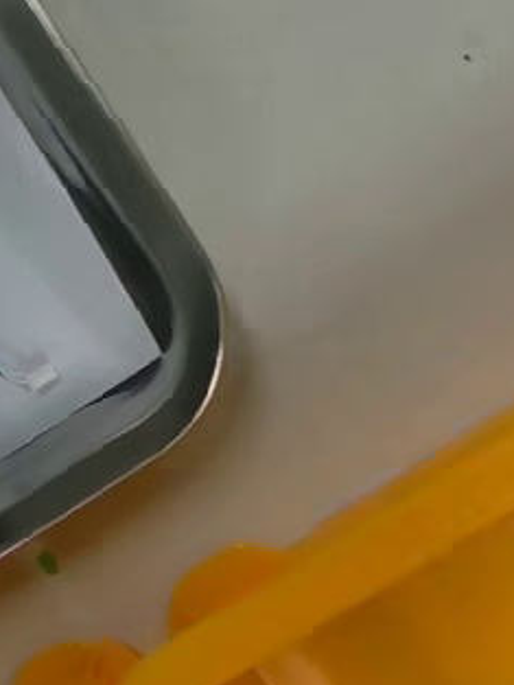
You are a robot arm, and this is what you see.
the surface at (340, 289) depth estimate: 251 mm
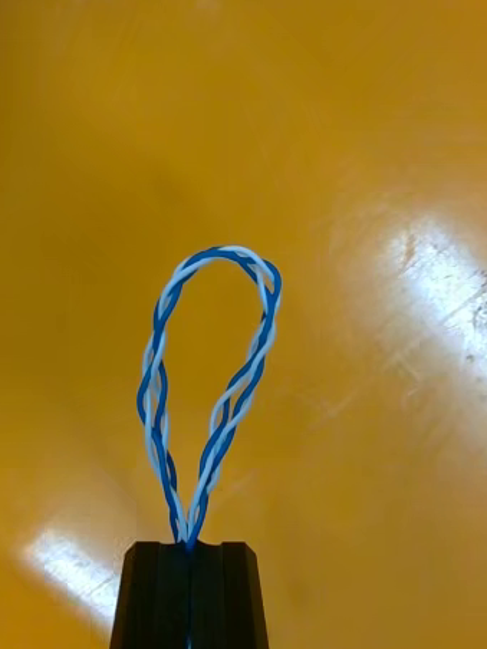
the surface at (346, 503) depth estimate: 166 mm
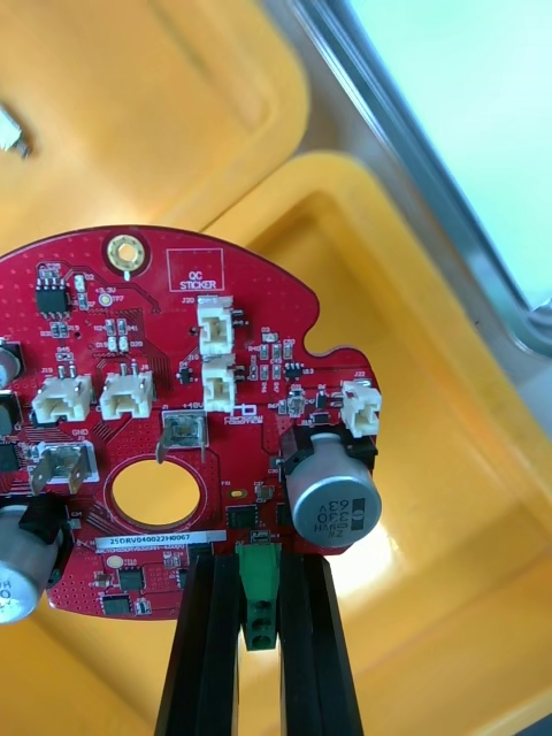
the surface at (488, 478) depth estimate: 276 mm
